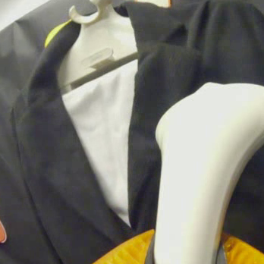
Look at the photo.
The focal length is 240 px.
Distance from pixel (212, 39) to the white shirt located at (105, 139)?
168 millimetres
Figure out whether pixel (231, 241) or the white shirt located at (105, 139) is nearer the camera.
Pixel (231, 241)
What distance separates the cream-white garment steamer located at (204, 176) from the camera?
113 millimetres
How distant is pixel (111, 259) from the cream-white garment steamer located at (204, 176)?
67 millimetres
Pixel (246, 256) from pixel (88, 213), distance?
186 millimetres
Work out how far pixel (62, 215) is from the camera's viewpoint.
286 millimetres
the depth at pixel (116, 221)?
238 millimetres
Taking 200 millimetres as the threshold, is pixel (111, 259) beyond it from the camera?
No
